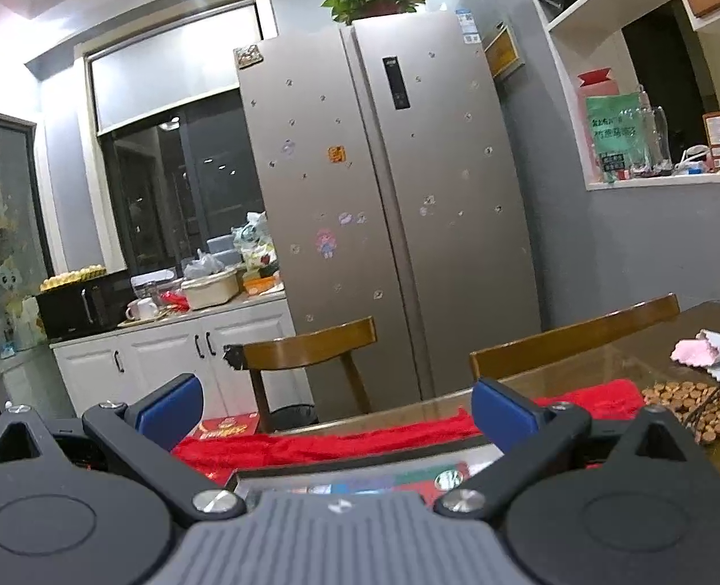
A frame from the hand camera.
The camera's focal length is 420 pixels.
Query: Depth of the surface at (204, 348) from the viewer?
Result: 188.6 centimetres
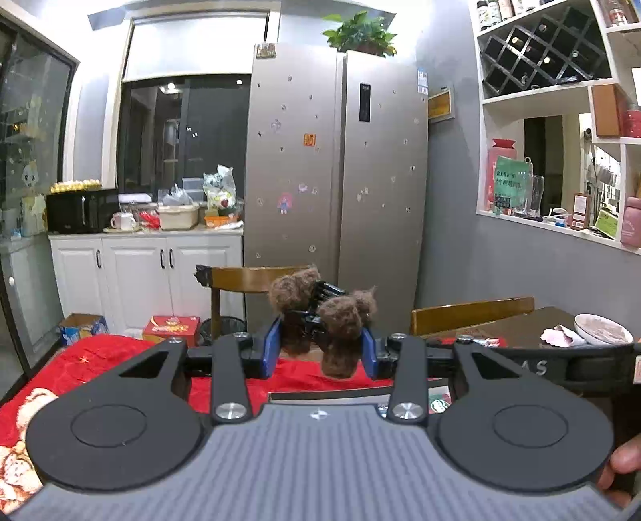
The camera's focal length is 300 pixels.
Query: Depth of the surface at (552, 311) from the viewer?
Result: 77.1 centimetres
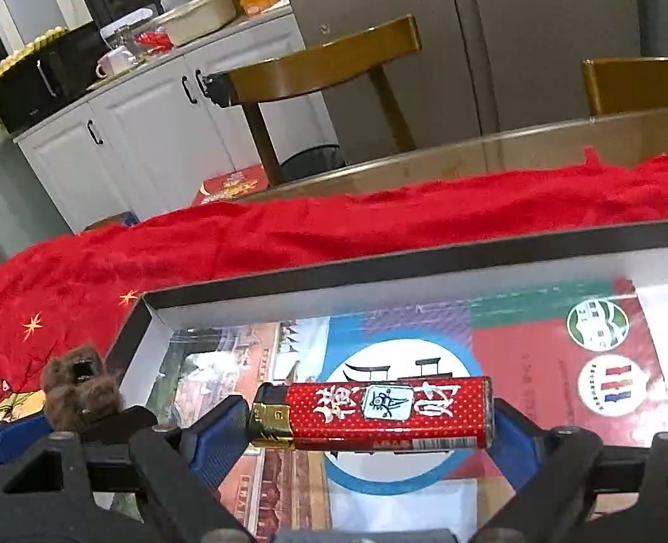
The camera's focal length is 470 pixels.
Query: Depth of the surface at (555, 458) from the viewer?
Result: 7.7 centimetres
